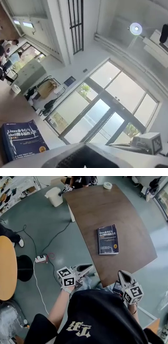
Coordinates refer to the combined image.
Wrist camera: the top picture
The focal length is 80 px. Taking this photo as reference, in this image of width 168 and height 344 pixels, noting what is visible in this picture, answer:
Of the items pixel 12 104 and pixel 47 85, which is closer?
pixel 12 104

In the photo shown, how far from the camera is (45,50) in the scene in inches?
164.15

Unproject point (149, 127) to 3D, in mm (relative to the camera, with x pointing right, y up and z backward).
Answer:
(2732, -1667, -2363)

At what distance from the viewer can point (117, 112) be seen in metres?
2.873

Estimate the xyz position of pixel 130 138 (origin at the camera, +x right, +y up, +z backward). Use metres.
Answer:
(1.893, -2.045, -2.366)

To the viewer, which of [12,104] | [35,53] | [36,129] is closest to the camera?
[36,129]

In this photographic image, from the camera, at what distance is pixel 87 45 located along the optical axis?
4.266 m

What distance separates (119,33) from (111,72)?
2267mm

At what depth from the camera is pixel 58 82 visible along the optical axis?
296.3 centimetres

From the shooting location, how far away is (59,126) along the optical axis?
105.00 inches

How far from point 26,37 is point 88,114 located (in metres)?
6.774

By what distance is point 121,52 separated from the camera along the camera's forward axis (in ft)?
12.336

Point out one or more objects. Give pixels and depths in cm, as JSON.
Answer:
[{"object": "blue book", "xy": [23, 138], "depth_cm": 26.6}]

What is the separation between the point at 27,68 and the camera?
305.2 cm

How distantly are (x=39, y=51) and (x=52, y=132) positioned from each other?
534.7 centimetres

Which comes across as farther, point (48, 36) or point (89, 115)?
point (48, 36)

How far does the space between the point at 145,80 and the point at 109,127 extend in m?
2.866

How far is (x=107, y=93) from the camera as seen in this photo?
327.1cm
